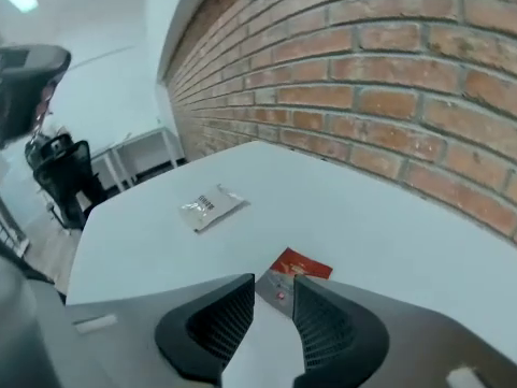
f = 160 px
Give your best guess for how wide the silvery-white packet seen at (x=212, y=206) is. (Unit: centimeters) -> About 9.4 centimeters.
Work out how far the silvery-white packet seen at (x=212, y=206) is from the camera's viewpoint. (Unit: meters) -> Approximately 0.262 meters.
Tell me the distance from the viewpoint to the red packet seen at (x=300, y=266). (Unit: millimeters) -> 174 millimeters from the camera.
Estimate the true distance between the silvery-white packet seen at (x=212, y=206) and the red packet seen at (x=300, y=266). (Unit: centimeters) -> 17.4 centimeters
